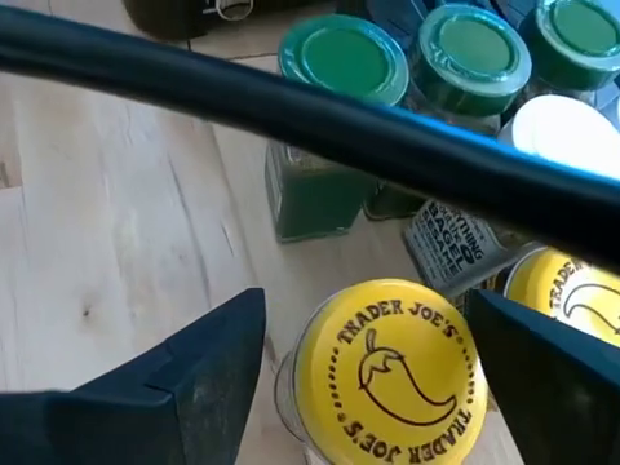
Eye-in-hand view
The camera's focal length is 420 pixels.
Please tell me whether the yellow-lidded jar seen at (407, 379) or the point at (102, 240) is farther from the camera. That's the point at (102, 240).
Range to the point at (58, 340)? It's 234 mm away.
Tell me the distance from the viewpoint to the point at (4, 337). It's 230 mm away.
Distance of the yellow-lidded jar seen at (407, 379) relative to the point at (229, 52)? approx 304 mm
